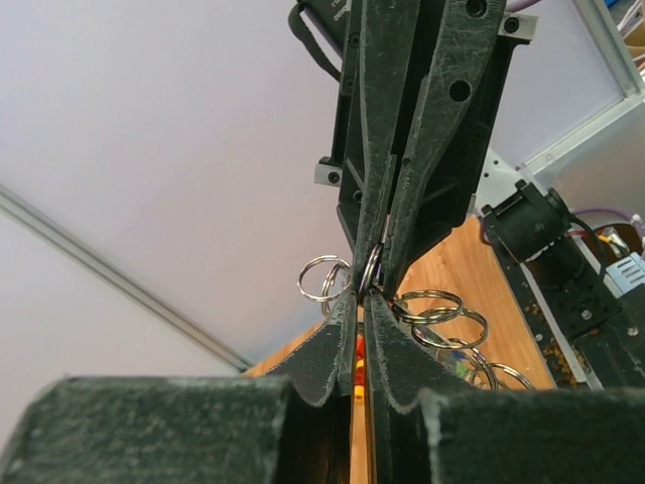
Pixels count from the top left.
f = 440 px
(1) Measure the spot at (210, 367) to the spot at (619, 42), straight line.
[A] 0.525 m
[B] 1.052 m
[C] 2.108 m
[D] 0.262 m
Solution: [B]
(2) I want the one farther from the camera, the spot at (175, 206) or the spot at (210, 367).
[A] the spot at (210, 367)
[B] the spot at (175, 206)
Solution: [A]
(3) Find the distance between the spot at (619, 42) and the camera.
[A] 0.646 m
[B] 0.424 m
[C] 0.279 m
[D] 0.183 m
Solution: [A]
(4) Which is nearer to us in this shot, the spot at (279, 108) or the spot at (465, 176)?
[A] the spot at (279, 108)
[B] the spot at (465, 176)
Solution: [B]
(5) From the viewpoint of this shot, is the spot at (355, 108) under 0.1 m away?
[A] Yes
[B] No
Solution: [B]
